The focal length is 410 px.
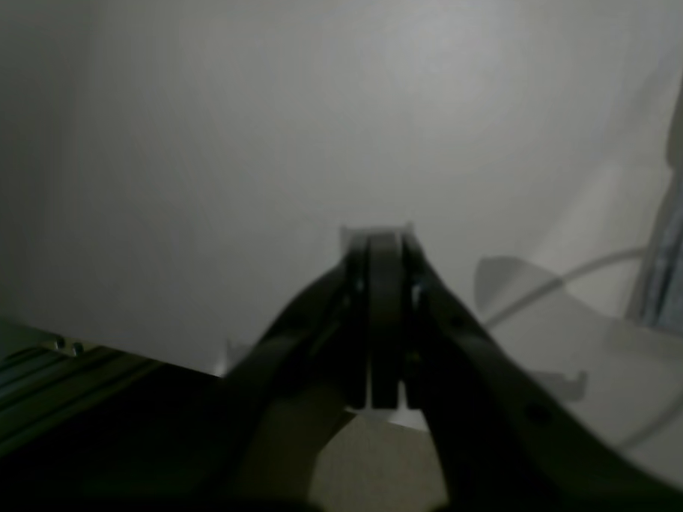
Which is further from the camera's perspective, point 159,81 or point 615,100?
point 159,81

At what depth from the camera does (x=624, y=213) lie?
15.2cm

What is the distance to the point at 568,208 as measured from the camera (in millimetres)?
162

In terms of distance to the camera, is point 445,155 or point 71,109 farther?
point 71,109

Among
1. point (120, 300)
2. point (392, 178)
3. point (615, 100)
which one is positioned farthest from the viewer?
point (120, 300)

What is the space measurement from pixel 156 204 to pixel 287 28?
123mm

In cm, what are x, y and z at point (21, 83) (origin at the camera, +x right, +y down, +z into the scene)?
(-19.2, -10.4, 26.3)

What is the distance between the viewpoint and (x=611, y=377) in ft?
0.56

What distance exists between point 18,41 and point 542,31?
0.29 metres

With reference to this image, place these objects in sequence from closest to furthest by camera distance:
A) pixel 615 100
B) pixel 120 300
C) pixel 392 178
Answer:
pixel 615 100, pixel 392 178, pixel 120 300

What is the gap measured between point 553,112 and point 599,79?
1.9 centimetres

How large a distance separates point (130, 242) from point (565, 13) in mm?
254

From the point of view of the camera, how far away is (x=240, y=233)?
0.23 m

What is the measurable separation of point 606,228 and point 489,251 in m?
0.05

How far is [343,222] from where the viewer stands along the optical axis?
8.37 inches

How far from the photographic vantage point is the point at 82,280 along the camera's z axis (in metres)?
0.28

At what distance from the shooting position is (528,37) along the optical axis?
15.4 centimetres

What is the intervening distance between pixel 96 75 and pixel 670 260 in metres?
0.30

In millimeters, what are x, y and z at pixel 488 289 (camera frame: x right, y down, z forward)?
(71, 16, 189)

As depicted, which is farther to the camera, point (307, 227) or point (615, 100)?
point (307, 227)

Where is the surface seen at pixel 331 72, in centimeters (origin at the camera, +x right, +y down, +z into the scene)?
(-0.4, -8.8, 19.7)

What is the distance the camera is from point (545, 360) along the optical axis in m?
0.18

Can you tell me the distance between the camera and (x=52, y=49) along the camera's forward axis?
0.822 feet
